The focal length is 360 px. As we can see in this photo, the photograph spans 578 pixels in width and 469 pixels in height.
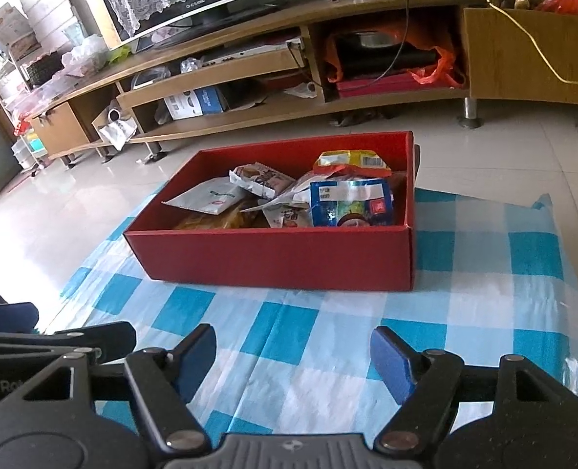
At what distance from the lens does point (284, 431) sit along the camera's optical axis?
0.786 ft

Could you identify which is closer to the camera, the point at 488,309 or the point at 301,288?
the point at 488,309

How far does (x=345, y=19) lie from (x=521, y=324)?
899 millimetres

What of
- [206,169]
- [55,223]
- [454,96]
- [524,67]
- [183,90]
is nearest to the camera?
[206,169]

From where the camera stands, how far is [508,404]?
6.0cm

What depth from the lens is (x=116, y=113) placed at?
1.305 m

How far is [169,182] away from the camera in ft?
1.395

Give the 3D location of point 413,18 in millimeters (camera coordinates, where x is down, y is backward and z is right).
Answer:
(-576, -805, 326)

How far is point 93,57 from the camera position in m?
1.291

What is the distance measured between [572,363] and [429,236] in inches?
7.34

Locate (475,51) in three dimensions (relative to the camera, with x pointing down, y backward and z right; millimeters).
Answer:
(-436, -702, 436)

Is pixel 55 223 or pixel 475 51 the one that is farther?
pixel 55 223

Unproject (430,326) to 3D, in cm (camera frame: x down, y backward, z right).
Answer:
(7.3, -26.9, 11.3)

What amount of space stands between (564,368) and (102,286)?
494mm

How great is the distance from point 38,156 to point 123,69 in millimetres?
1329

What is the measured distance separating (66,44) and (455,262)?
1.958 meters

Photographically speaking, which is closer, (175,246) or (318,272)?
(318,272)

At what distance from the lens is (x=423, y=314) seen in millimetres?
279

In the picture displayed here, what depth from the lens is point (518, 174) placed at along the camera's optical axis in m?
0.733

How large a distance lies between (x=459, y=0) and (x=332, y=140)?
1.987 feet

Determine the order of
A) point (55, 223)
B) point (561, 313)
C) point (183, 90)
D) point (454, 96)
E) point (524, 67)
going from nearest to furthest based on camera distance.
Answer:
1. point (561, 313)
2. point (524, 67)
3. point (454, 96)
4. point (183, 90)
5. point (55, 223)

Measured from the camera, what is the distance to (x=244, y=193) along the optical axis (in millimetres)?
427

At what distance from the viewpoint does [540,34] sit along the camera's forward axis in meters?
0.587
